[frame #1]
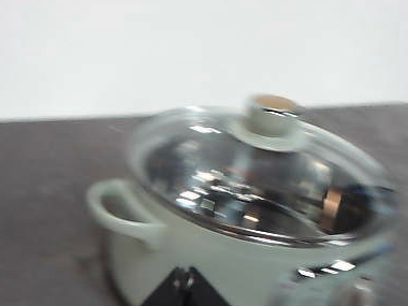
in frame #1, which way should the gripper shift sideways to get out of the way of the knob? left
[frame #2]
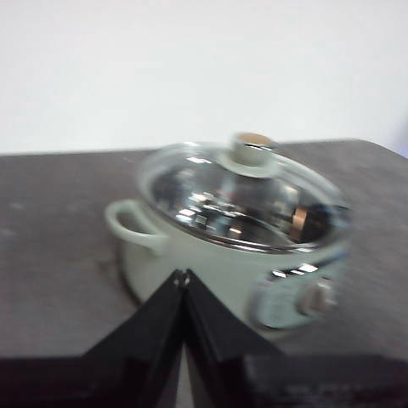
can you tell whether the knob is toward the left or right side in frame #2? right
